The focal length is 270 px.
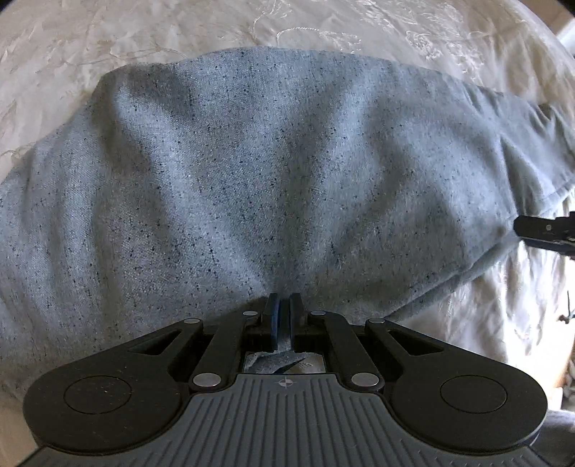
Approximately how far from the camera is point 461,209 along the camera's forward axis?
15.9cm

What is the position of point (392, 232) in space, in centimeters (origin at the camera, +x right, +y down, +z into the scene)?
(6.4, -0.4, 15.1)

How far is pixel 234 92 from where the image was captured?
0.160 meters

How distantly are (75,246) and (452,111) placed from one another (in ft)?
1.030

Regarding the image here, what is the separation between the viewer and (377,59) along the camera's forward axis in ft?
0.620

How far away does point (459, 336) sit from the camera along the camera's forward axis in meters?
0.155

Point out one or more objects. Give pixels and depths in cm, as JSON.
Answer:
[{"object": "bed", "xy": [179, 32], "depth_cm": 18.1}, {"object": "grey pants", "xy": [272, 172], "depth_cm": 15.2}]

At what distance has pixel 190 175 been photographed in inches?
5.66

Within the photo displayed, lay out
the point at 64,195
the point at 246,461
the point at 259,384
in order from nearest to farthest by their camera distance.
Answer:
the point at 246,461
the point at 259,384
the point at 64,195

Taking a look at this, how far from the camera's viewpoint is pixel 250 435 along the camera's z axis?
0.042 meters

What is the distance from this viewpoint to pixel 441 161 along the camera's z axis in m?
0.167

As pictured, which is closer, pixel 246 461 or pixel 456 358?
pixel 246 461

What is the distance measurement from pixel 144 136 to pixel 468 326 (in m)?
0.263

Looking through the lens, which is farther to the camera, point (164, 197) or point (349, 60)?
point (349, 60)

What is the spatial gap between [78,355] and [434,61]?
42.1cm

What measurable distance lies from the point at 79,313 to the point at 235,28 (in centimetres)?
26.3

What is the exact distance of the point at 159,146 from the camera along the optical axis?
0.465ft

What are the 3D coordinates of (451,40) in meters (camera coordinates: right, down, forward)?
(0.228, -0.275, 0.235)
